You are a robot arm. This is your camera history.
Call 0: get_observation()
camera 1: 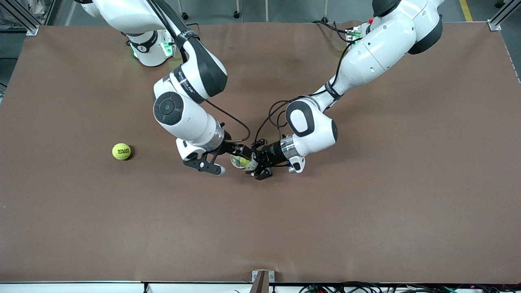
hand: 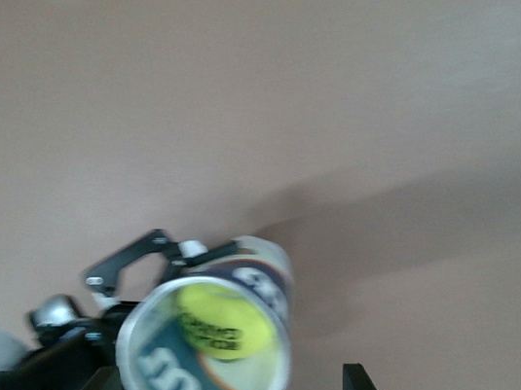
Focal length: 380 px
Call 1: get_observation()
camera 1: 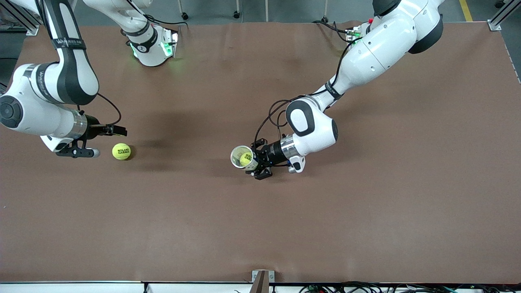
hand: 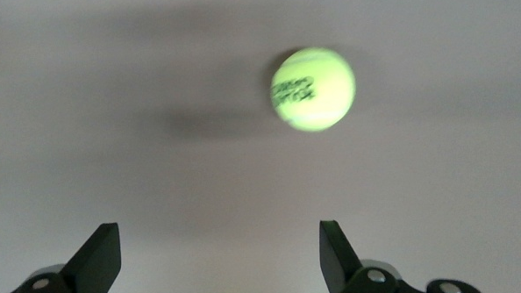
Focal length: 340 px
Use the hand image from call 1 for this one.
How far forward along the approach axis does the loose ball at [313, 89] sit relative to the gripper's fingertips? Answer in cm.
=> 10.4
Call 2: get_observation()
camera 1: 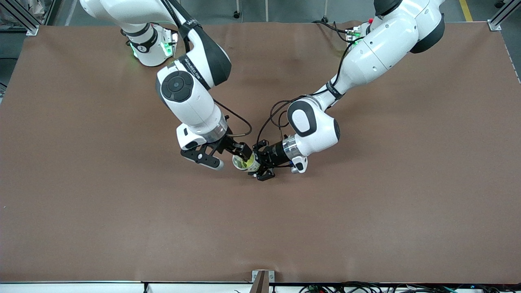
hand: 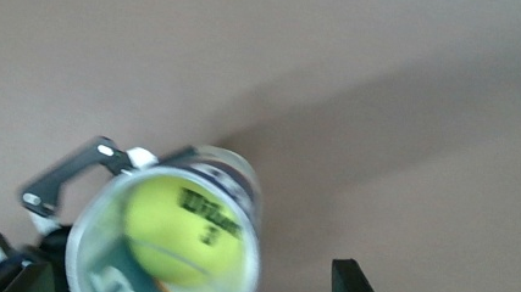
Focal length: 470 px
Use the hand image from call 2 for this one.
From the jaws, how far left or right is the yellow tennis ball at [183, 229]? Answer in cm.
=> left 0.8
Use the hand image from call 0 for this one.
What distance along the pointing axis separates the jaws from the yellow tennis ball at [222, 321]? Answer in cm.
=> 4.8
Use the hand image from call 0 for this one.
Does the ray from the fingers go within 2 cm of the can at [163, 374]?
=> nope
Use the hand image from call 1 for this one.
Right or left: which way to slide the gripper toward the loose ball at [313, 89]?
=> right
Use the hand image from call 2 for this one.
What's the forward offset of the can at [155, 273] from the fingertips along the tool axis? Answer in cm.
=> 5.2
